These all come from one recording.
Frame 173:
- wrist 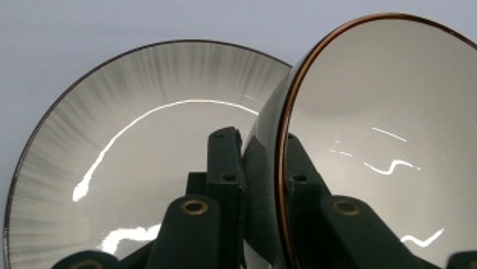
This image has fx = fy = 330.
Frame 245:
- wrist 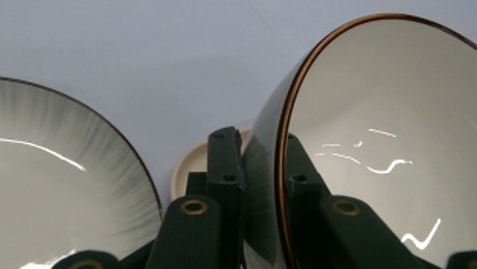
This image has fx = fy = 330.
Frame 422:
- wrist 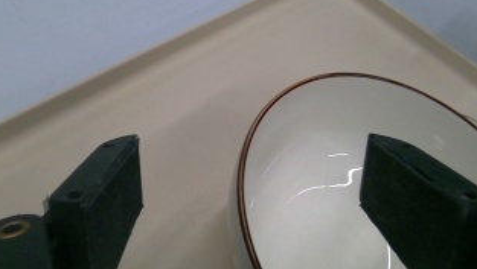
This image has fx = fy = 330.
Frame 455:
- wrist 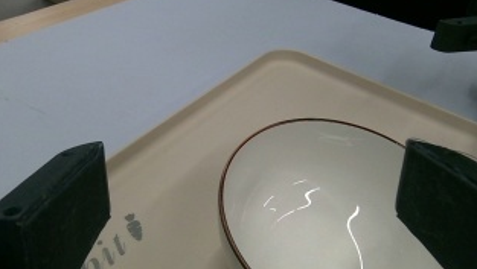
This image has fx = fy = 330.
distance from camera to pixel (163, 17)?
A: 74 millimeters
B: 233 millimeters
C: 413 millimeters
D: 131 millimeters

C

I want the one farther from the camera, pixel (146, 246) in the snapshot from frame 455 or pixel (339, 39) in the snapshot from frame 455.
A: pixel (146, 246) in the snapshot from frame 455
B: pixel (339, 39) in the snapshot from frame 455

B

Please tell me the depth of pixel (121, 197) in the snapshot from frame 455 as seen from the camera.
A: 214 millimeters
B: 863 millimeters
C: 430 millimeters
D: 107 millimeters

A

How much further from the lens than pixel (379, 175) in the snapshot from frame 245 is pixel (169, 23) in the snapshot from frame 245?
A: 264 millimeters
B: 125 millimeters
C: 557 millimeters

B

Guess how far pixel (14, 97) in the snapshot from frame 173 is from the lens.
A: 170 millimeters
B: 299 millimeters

A

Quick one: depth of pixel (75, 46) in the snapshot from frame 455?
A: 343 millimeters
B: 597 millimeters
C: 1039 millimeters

A

